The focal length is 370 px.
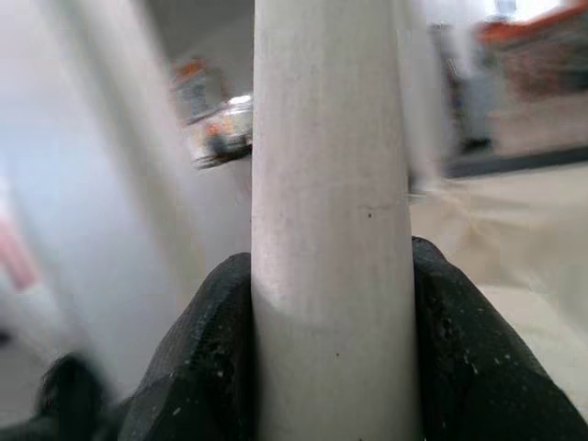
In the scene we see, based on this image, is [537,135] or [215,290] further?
[537,135]

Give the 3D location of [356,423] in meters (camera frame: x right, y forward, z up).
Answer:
(0.012, 0.063, -0.036)

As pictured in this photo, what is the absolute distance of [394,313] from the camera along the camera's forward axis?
2.63 inches

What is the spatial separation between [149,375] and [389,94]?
6.4 centimetres

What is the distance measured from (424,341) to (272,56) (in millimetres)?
60

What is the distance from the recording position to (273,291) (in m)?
0.07

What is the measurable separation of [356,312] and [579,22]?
1.22 m

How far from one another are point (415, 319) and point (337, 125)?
39 mm

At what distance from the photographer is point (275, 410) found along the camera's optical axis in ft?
0.22

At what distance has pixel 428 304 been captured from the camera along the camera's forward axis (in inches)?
2.65

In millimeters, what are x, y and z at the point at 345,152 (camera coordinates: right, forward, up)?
(10, 67, 11)

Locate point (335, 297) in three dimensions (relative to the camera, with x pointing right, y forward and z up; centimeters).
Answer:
(0.8, 6.5, -1.4)

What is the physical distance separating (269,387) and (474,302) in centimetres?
3.9

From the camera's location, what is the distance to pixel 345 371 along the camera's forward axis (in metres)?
0.07

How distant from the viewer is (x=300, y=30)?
68 millimetres

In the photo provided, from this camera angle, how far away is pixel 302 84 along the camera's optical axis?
0.07 m

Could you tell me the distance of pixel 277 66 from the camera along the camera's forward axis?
7.1cm

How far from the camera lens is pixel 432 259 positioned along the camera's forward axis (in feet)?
0.23

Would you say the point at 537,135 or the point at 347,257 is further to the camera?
the point at 537,135

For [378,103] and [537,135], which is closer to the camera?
[378,103]

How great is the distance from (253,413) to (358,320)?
0.03 metres
